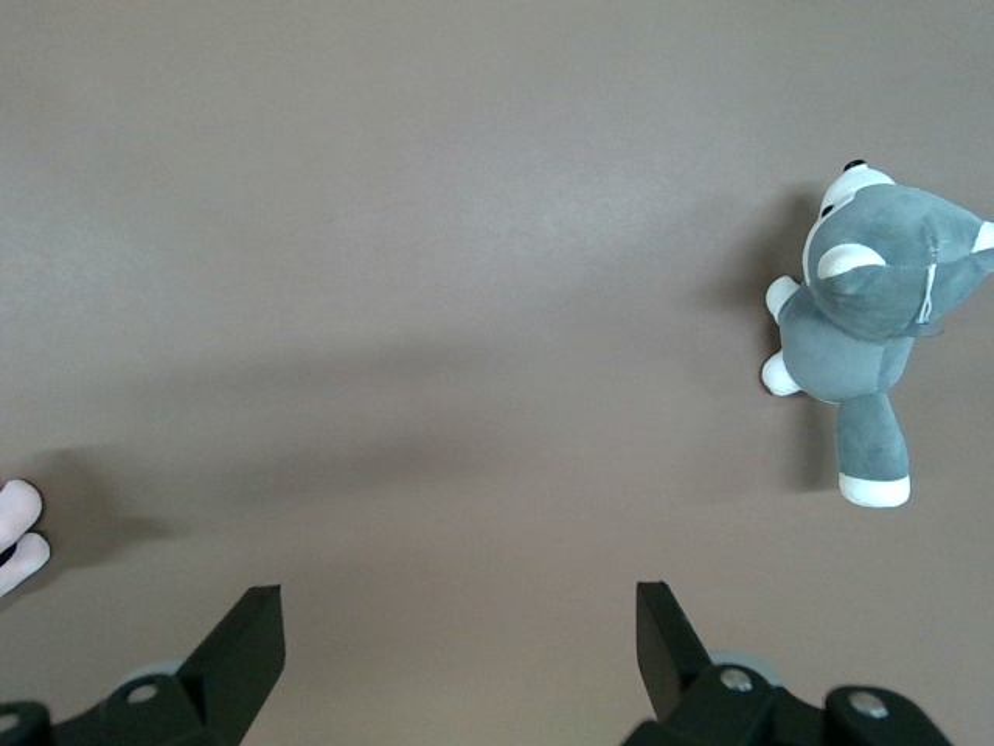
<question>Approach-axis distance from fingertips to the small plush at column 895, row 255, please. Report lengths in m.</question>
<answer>0.251 meters.</answer>
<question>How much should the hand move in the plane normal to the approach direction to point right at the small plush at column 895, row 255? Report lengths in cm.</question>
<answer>Right by 28.0 centimeters; up by 11.2 centimeters.</answer>
